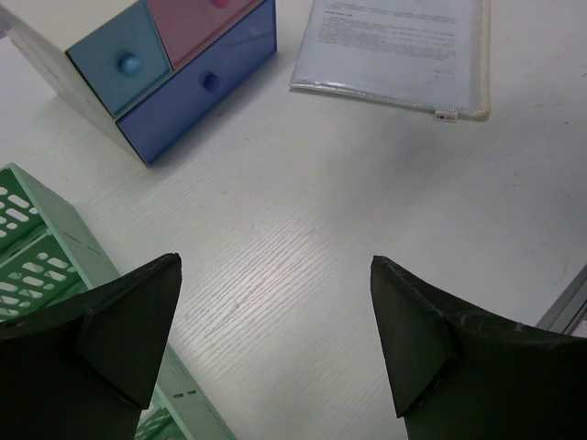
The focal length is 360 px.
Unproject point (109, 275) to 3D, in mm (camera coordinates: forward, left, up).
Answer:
(322, 159, -47)

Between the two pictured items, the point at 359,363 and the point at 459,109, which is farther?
the point at 459,109

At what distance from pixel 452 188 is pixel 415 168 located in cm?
4.4

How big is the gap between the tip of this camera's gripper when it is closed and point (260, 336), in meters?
0.204

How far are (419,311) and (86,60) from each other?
0.301 metres

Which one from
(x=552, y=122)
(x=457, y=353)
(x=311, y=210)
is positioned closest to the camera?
(x=457, y=353)

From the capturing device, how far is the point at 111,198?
39.0cm

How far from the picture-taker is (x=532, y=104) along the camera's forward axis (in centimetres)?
42.5

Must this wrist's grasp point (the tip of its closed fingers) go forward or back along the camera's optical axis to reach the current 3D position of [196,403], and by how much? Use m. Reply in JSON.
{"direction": "forward", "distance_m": 0.130}

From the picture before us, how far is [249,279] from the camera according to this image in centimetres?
35.3

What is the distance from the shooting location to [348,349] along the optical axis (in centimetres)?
32.6

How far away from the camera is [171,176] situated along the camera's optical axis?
398 millimetres

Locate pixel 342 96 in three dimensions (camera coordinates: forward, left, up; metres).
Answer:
(0.434, -0.068, 0.153)

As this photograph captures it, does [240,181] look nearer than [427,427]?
No

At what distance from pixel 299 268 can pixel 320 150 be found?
13.8cm

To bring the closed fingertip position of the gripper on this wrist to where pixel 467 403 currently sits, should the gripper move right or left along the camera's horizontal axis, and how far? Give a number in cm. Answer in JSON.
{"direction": "right", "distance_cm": 4.1}

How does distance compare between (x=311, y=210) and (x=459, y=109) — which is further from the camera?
(x=459, y=109)

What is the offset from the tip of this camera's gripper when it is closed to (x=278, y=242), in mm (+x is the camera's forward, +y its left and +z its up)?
(217, 3, -2)

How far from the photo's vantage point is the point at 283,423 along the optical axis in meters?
0.305

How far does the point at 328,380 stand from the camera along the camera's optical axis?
31.7cm

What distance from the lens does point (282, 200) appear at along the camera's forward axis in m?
0.384

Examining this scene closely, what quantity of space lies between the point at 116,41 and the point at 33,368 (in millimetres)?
292

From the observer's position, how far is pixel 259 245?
1.201 feet

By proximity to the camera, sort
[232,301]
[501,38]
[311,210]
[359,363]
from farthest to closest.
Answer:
[501,38], [311,210], [232,301], [359,363]

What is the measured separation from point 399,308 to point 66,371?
88 mm

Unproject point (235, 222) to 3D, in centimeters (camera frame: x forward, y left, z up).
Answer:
(37.6, 5.3, 0.1)

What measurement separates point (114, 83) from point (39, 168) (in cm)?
17.7
